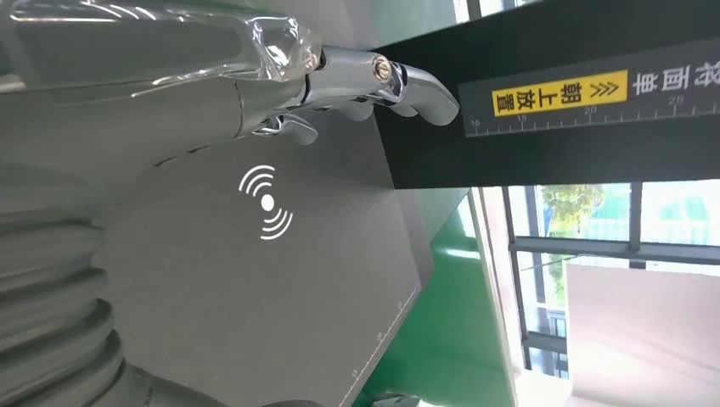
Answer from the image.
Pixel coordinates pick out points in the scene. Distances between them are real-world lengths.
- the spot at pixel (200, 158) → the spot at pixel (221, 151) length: 1.2cm.
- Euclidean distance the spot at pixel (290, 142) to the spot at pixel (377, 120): 9.6cm.
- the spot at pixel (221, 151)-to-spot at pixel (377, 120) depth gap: 11.0cm.
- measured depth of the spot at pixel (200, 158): 18.2cm.
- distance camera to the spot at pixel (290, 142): 23.2cm.
